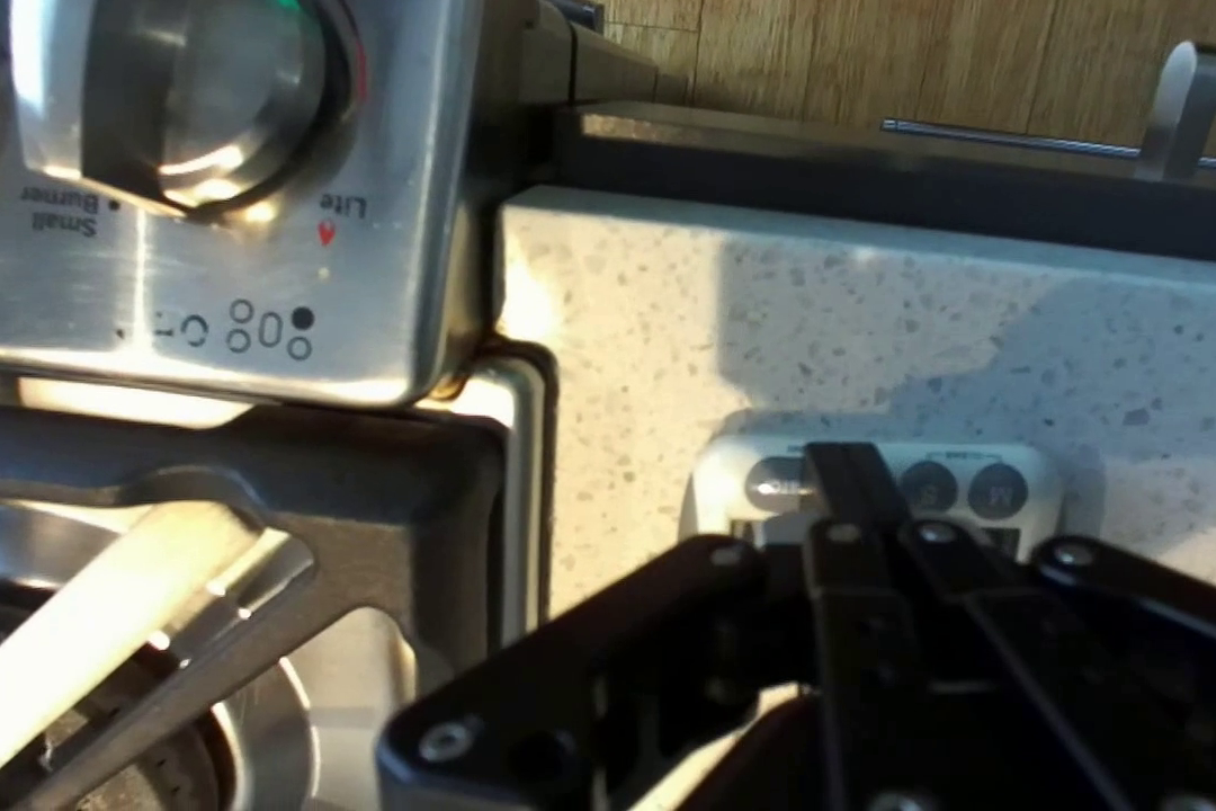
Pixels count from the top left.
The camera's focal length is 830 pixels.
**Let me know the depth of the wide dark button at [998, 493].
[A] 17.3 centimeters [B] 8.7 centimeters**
A

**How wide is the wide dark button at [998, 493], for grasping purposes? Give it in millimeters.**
13 millimeters.

